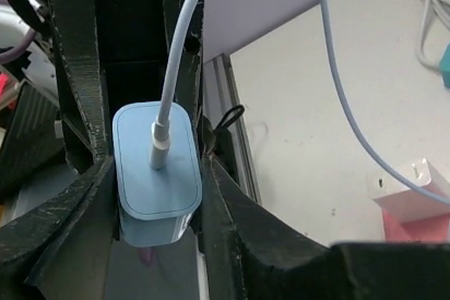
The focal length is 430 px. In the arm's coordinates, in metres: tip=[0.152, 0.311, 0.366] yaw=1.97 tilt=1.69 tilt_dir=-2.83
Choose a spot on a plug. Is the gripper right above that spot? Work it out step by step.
Plug: pixel (156, 172)
Going straight down, the gripper lands at: (158, 166)
Error right in the image ≈ 0.002 m
Error up in the image ≈ -0.006 m
Image right, in the arm's axes = (cos(yaw), sin(yaw)) = (cos(1.97), sin(1.97)) = (-0.389, 0.921)
Image up, in the arm's axes = (-sin(yaw), cos(yaw)) = (-0.921, -0.389)
Move = error right · image right + error up · image up = 0.002 · (-0.389, 0.921) + (-0.006) · (-0.921, -0.389) = (0.005, 0.004) m
New position = tip + move = (0.152, 0.311) + (0.005, 0.004) = (0.157, 0.315) m
Distance to move = √(0.005² + 0.004²) = 0.006 m
Lined up (within 0.02 m)? 0.006 < 0.02, so yes
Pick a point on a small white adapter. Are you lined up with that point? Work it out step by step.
Small white adapter: pixel (411, 177)
Going straight down, the gripper lands at: (158, 166)
Error right in the image ≈ 0.070 m
Error up in the image ≈ 0.141 m, after correcting for the viewing angle (in raw pixels, the point is below the landing spot)
Image right, in the arm's axes = (cos(yaw), sin(yaw)) = (cos(1.97), sin(1.97)) = (-0.389, 0.921)
Image up, in the arm's axes = (-sin(yaw), cos(yaw)) = (-0.921, -0.389)
Move = error right · image right + error up · image up = 0.070 · (-0.389, 0.921) + 0.141 · (-0.921, -0.389) = (-0.157, 0.010) m
New position = tip + move = (0.152, 0.311) + (-0.157, 0.010) = (-0.005, 0.321) m
Distance to move = √((-0.157)² + 0.010²) = 0.157 m
Lined up (within 0.02 m)? 0.157 ≥ 0.02, so no
